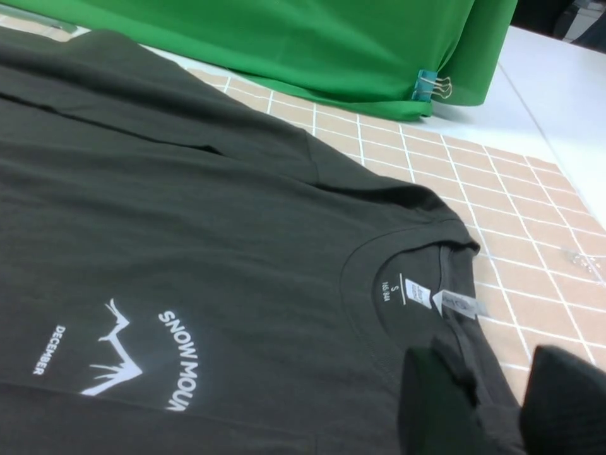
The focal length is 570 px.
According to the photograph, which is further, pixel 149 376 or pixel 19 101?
pixel 19 101

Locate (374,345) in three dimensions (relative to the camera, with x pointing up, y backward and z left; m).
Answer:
(-0.068, -0.329, -0.041)

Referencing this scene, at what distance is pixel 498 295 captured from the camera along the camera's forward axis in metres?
0.405

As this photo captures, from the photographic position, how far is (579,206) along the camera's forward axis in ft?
1.853

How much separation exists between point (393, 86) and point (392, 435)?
16.74 inches

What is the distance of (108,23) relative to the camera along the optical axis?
23.99 inches

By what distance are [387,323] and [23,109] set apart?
0.313 m

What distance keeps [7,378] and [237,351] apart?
10.9cm

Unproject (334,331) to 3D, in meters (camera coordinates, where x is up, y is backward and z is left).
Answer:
(-0.060, -0.330, -0.018)

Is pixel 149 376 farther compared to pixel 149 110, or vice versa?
pixel 149 110

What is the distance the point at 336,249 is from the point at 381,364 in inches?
4.03

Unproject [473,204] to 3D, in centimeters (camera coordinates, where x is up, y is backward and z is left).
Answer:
(2.0, -51.4, -14.9)

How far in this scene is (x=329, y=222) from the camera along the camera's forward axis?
425 mm

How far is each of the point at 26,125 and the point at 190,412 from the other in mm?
268

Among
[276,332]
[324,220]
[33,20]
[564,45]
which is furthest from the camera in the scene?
[564,45]

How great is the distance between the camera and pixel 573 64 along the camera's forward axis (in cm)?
107.7

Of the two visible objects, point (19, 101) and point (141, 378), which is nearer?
point (141, 378)

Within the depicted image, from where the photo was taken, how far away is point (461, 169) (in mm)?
569

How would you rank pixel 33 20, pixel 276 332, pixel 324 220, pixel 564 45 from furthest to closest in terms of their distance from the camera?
pixel 564 45 → pixel 33 20 → pixel 324 220 → pixel 276 332

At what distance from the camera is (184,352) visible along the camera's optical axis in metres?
0.288

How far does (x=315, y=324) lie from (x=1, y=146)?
0.244 m

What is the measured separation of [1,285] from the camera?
29.1 centimetres

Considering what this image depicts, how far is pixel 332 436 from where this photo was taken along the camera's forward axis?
0.270 metres
